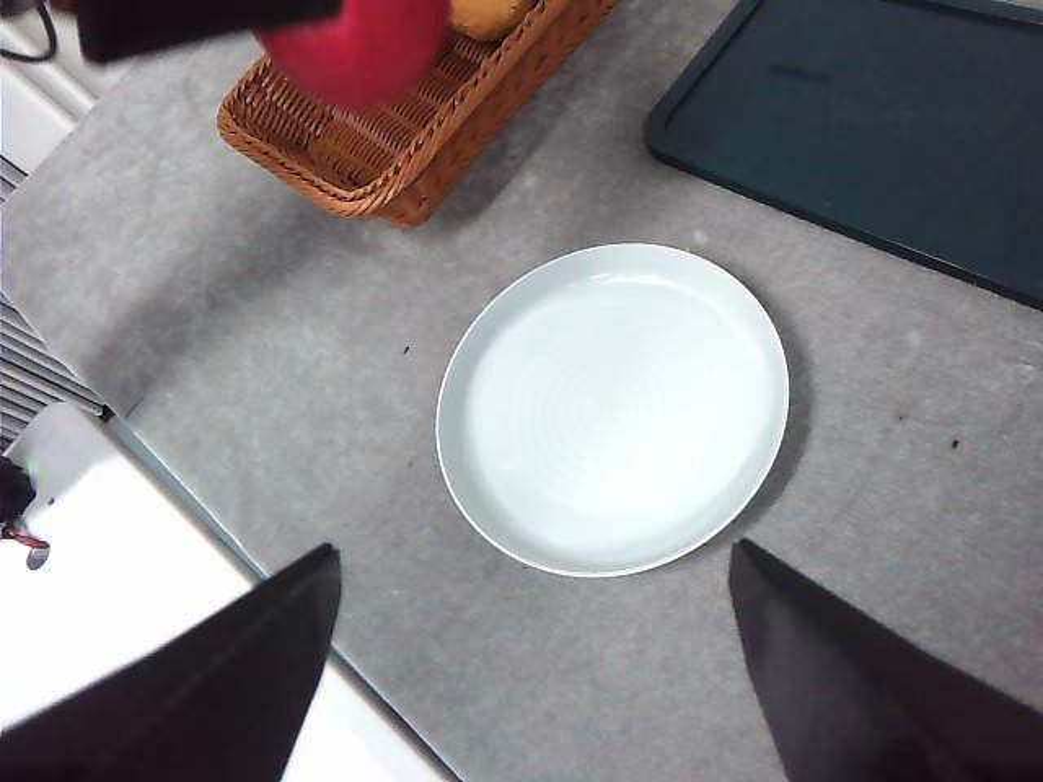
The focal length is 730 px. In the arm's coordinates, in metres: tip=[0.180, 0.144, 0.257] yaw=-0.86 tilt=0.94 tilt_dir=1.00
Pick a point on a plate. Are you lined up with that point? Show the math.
Plate: at (615, 409)
Where the gripper would land if it went straight down: (735, 715)
Error right in the image ≈ -0.041 m
Error up in the image ≈ 0.149 m
Image right, in the arm's axes = (cos(yaw), sin(yaw)) = (cos(-0.86), sin(-0.86)) = (0.652, -0.758)
Image up, in the arm's axes = (-sin(yaw), cos(yaw)) = (0.758, 0.652)
Move = error right × image right + error up × image up = -0.041 × (0.652, -0.758) + 0.149 × (0.758, 0.652) = (0.086, 0.128) m
New position = tip + move = (0.180, 0.144) + (0.086, 0.128) = (0.266, 0.272) m
Distance to move = √(0.086² + 0.128²) = 0.154 m
Lined up (within 0.02 m)? 0.154 ≥ 0.02, so no
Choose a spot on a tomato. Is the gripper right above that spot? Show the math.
Tomato: at (360, 39)
Where the gripper would land if it went straight down: (735, 715)
Error right in the image ≈ -0.071 m
Error up in the image ≈ 0.195 m
Image right, in the arm's axes = (cos(yaw), sin(yaw)) = (cos(-0.86), sin(-0.86)) = (0.652, -0.758)
Image up, in the arm's axes = (-sin(yaw), cos(yaw)) = (0.758, 0.652)
Move = error right × image right + error up × image up = -0.071 × (0.652, -0.758) + 0.195 × (0.758, 0.652) = (0.102, 0.181) m
New position = tip + move = (0.180, 0.144) + (0.102, 0.181) = (0.282, 0.325) m
Distance to move = √(0.102² + 0.181²) = 0.208 m
Lined up (within 0.02 m)? 0.208 ≥ 0.02, so no
